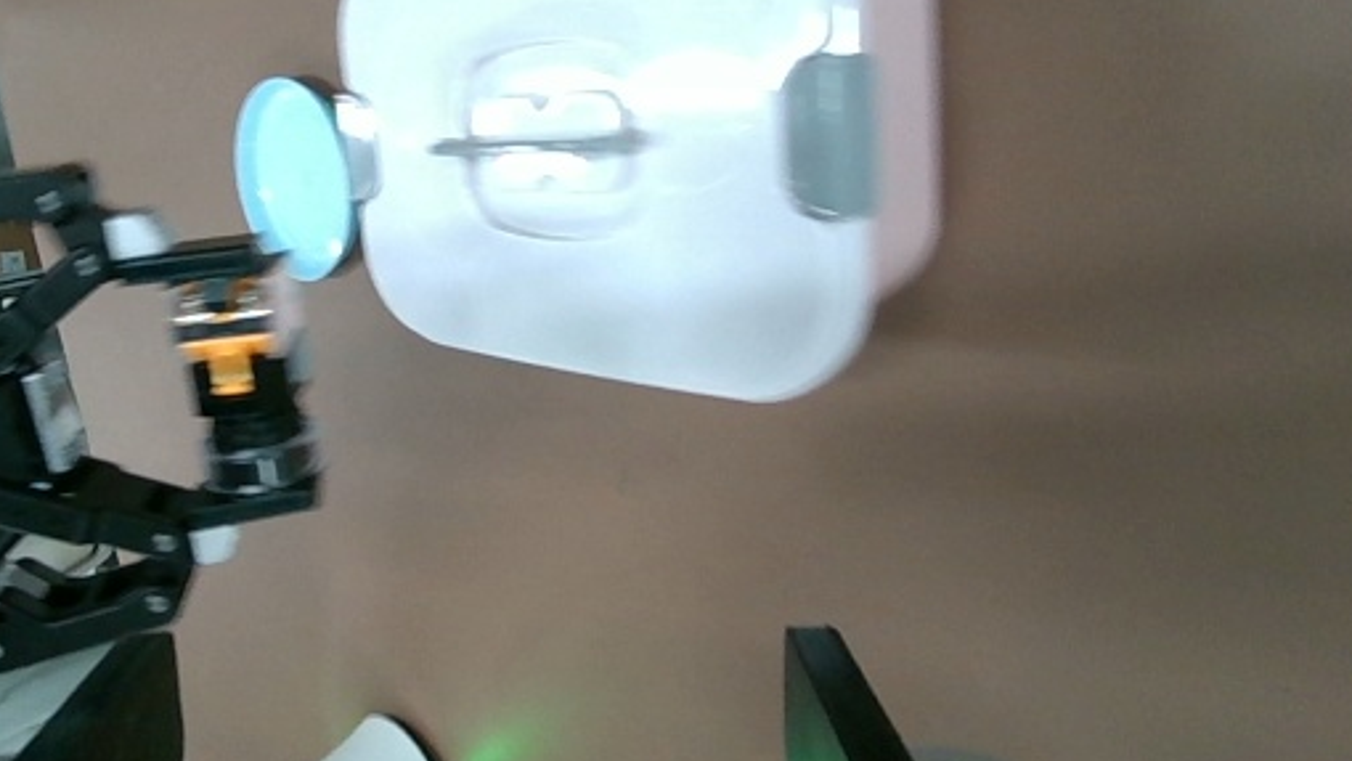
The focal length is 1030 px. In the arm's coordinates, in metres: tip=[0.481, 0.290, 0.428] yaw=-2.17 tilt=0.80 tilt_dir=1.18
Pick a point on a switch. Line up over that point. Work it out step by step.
Switch: at (239, 388)
Where the gripper would land: (1190, 219)
Offset right in the image ≈ -0.144 m
Offset up in the image ≈ -0.007 m
Image right, in the arm's axes = (cos(yaw), sin(yaw)) = (cos(-2.17), sin(-2.17)) = (-0.564, -0.826)
Image up, in the arm's axes = (-sin(yaw), cos(yaw)) = (0.826, -0.564)
Move = offset right × image right + offset up × image up = -0.144 × (-0.564, -0.826) + (-0.007) × (0.826, -0.564) = (0.075, 0.123) m
Goal = tip + move = (0.481, 0.290) + (0.075, 0.123) = (0.556, 0.413) m
Distance to move = √(0.075² + 0.123²) = 0.144 m
Lined up to begin with (within 0.02 m)? 0.144 ≥ 0.02, so no
